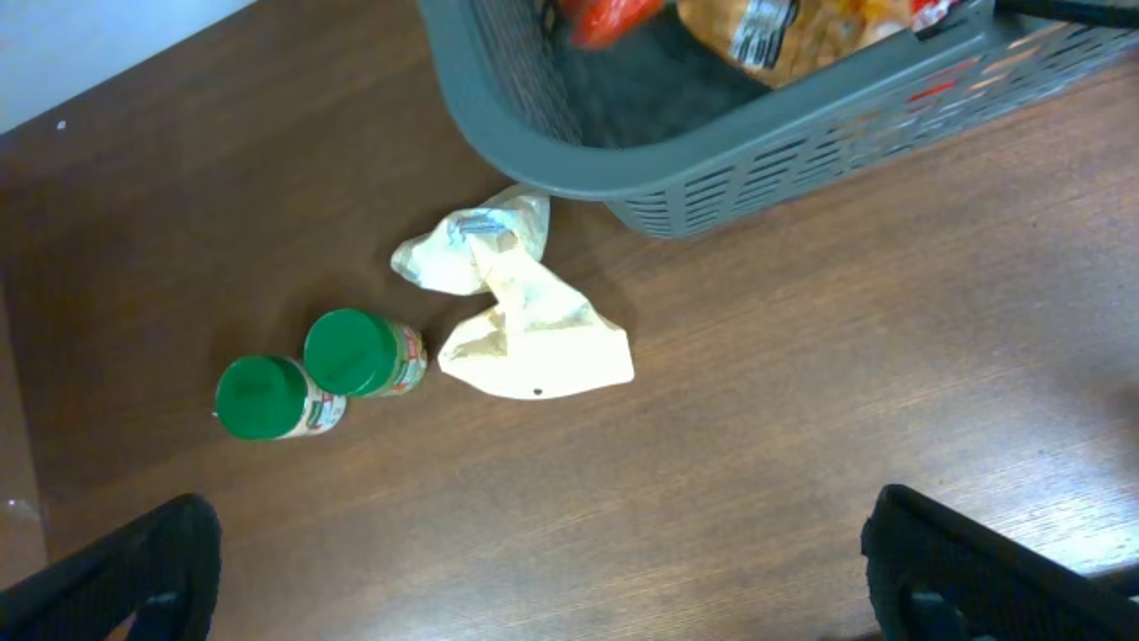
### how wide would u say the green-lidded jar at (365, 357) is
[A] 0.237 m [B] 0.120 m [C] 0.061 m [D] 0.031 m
[C]

